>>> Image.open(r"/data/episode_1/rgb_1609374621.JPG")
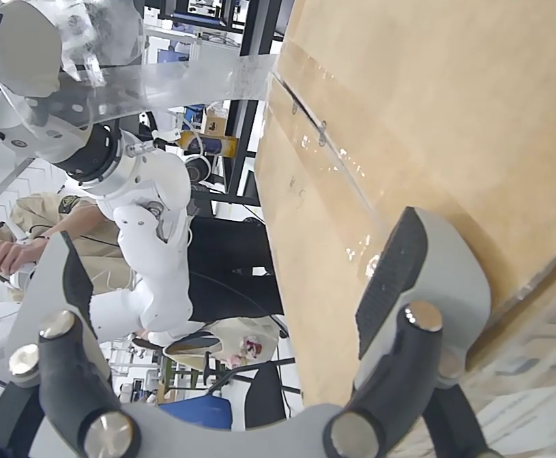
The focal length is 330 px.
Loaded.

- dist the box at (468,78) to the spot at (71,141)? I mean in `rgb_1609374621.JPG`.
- 11.2 inches.
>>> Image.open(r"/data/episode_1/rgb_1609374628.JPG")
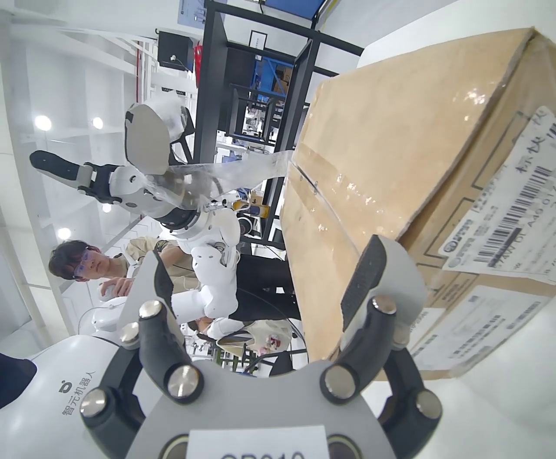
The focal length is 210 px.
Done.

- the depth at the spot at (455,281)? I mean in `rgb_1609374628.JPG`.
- 4.8 inches.
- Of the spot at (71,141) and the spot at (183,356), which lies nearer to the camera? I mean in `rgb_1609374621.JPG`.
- The spot at (71,141).
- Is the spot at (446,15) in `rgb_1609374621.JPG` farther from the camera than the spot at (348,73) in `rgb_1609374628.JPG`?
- No.
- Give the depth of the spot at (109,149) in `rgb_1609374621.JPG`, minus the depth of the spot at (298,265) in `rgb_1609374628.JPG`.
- 2.0 inches.
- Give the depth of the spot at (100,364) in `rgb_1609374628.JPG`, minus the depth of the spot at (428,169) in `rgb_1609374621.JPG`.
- 10.7 inches.
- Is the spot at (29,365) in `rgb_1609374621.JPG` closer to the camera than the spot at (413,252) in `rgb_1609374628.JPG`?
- Yes.
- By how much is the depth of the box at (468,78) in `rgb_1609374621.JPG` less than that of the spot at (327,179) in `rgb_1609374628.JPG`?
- 3.8 inches.
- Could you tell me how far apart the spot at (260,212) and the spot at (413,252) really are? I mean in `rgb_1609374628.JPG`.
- 34.7 inches.
